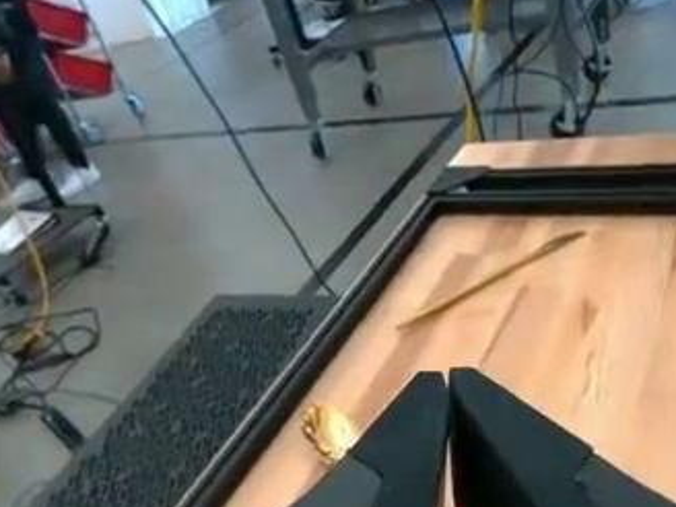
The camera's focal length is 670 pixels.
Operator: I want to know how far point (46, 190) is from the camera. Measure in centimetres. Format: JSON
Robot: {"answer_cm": 318.4}
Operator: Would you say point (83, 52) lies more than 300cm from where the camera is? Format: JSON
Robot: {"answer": true}
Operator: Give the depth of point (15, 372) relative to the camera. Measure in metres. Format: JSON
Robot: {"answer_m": 2.325}
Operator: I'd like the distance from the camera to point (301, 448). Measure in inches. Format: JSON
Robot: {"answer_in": 21.1}
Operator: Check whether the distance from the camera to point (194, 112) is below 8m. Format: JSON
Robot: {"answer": true}
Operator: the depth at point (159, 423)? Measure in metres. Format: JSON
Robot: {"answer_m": 0.869}
